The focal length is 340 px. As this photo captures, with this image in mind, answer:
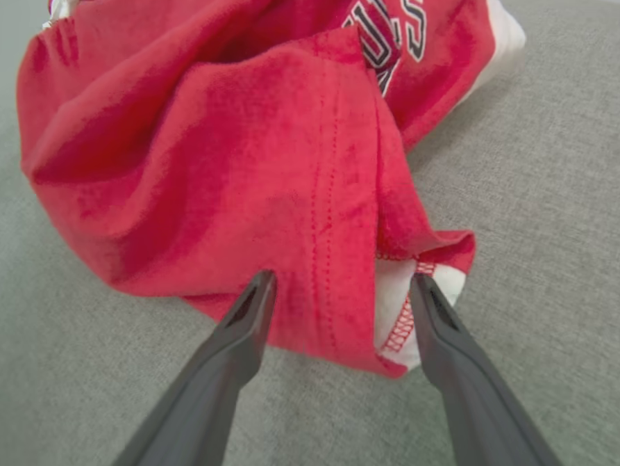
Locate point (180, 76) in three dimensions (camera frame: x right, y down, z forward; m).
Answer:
(-0.040, -0.049, 0.110)

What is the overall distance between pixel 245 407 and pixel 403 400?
51 mm

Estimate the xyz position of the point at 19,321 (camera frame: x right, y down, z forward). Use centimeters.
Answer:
(-13.6, 4.2, 17.0)

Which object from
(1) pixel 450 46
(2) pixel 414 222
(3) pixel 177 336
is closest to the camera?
(2) pixel 414 222

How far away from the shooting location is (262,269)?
10.6cm

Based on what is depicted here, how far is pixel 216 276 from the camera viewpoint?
0.383ft

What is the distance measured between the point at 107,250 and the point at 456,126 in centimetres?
14.8

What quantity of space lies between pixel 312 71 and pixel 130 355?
4.91 inches

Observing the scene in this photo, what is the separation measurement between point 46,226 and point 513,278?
8.99 inches

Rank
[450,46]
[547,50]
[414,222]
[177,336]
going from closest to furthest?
[414,222]
[450,46]
[177,336]
[547,50]

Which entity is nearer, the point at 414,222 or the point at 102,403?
the point at 414,222

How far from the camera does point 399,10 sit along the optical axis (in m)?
0.106

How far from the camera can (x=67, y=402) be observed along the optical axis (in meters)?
0.139

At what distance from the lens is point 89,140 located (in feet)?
0.371

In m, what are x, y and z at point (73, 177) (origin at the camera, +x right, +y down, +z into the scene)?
(-0.078, -0.019, 0.120)

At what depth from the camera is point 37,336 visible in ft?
0.529

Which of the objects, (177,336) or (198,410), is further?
(177,336)

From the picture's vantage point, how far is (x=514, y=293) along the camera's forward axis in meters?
0.105

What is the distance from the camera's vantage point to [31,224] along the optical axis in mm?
202

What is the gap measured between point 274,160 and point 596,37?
0.674 feet

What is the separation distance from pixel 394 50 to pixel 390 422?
0.375 ft

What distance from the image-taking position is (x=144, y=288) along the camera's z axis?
0.128m

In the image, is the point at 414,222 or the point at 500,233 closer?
the point at 414,222
